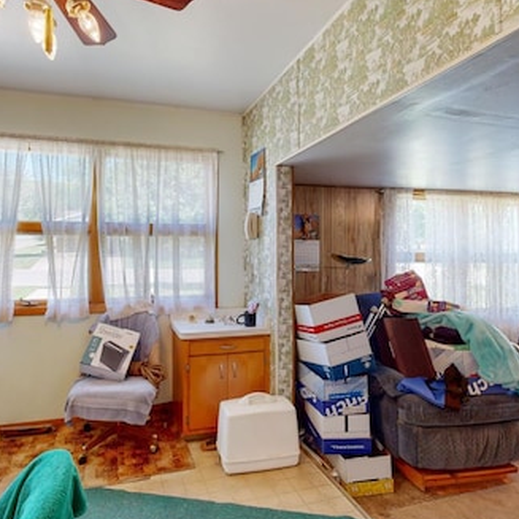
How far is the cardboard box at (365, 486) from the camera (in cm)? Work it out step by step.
Opposite edges: (345, 490), (394, 485)
Real size ≈ 28.9 cm
Apparent size = √((394 − 345)² + (490 − 485)²) = 49 px
Focal length ≈ 380 px
Depth = focal length × real size / apparent size = 380 × 28.9 / 49 = 224.1 cm
